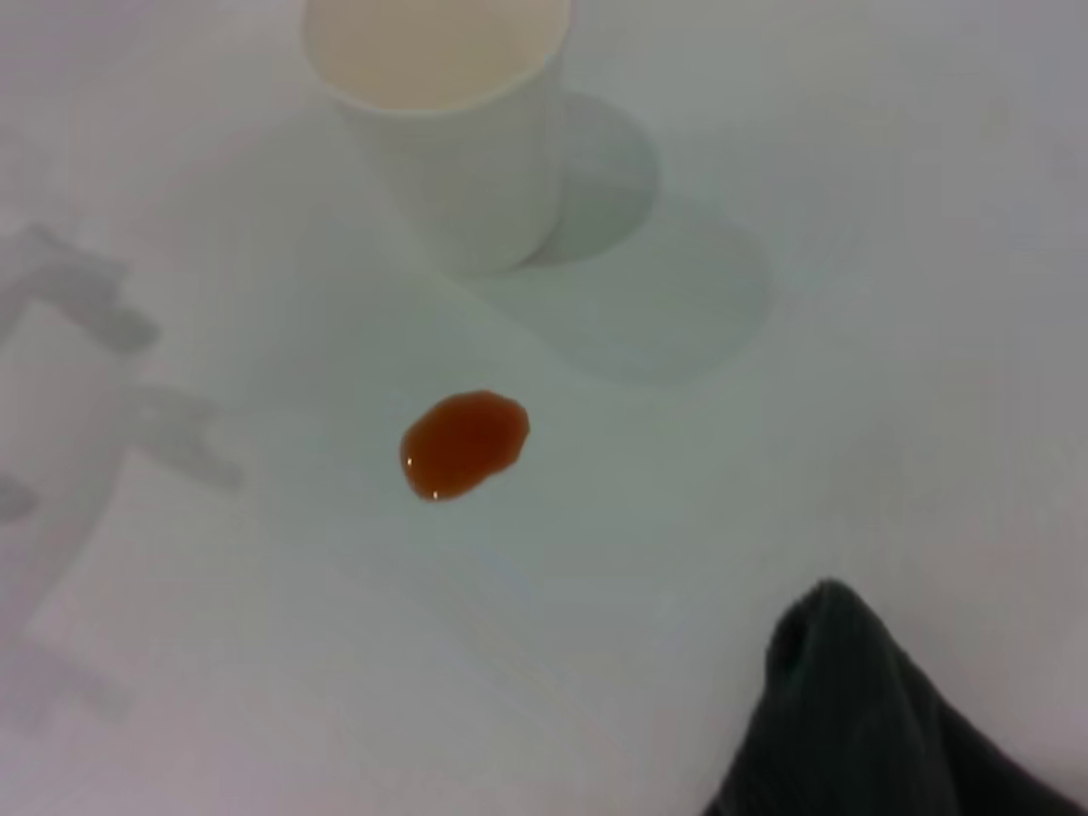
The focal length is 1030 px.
Could you tell me whether the brown stain at [466, 441] would fit into a gap 60 millimeters wide? Return JSON.
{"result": true}
the depth at the paper cup at [454, 157] (millimeters)? Return JSON.
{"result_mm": 276}
